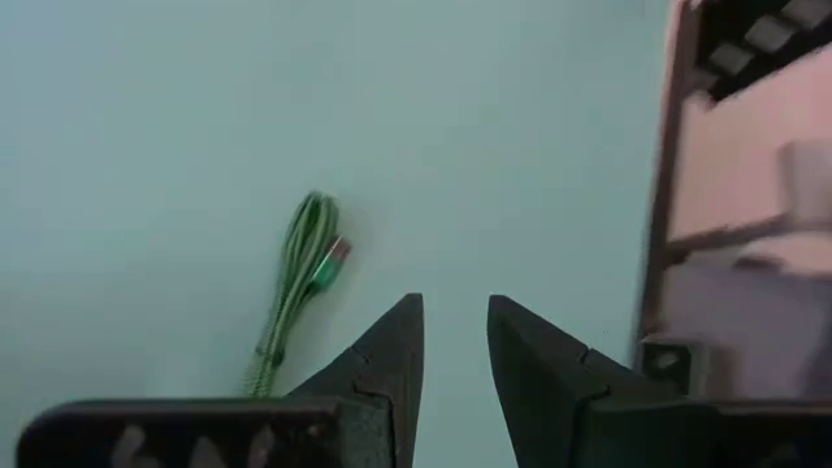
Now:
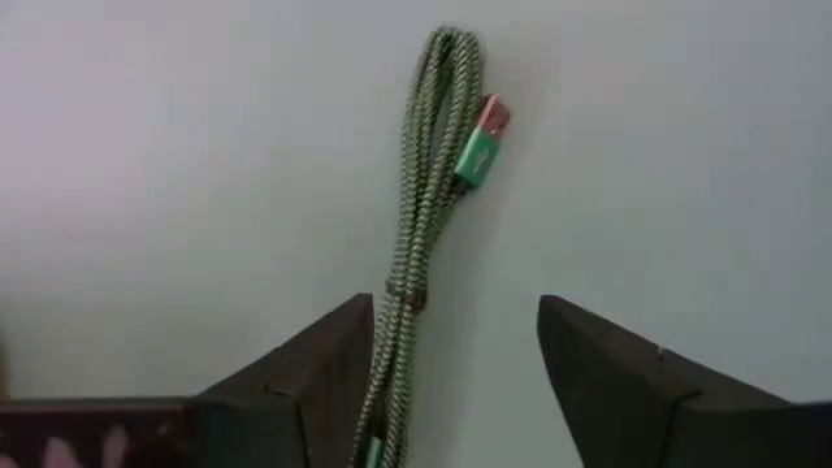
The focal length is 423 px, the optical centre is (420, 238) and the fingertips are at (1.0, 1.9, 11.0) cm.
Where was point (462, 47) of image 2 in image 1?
[325, 206]
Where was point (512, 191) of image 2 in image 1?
[347, 295]
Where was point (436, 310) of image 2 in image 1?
[287, 367]
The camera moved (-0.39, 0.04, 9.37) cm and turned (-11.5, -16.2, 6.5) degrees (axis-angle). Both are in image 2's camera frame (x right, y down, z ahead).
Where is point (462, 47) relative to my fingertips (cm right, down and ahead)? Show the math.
Match in image 1: (325, 206)
Lens distortion: small
Corrected for the turn = (325, 206) rotated by (11.5, 16.2, -6.5) degrees = (437, 124)
Disparity in y = 124 - 47 = 77 px
Pixels from centre = 124 - 238 = -114 px
Depth = (focal length * move down - pixels from centre * move ahead) / disparity = (423 * 0.04 - (-114) * 9.37) / 77 = (16.92 - (-1068.18)) / 77 = 1085.1 / 77 = 14.1 cm
Right of the camera = (x - centre x) * depth / focal length = (462 - 420) * 14.1 / 423 = 1.4 cm
Down from the camera = (y - centre y) * depth / focal length = (47 - 238) * 14.1 / 423 = -6.4 cm
Offset = (right, down, depth) - fingertips = (1.4, -6.4, 14.1) - (1.0, 1.9, 11.0) = (0.4, -8.3, 3.1) cm
Would the fingertips close on that exact spot? no
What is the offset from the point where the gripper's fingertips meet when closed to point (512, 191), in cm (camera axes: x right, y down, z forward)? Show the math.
Match in image 1: (347, 295)
Lens distortion: small
Corrected for the turn = (347, 295) rotated by (11.5, 16.2, -6.5) degrees = (470, 210)
Disparity in x = 470 - 512 = -42 px
Pixels from centre = 470 - 420 = 50 px
Depth = (focal length * move right - pixels from centre * move ahead) / disparity = (423 * (-0.39) - 50 * 9.37) / (-42) = (-164.97 - 468.5) / (-42) = -633.47 / (-42) = 15.1 cm
Right of the camera = (x - centre x) * depth / focal length = (512 - 420) * 15.1 / 423 = 3.3 cm
Down from the camera = (y - centre y) * depth / focal length = (191 - 238) * 15.1 / 423 = -1.7 cm
Offset = (right, down, depth) - fingertips = (3.3, -1.7, 15.1) - (1.0, 1.9, 11.0) = (2.3, -3.6, 4.1) cm
Would the fingertips close on that exact spot? no
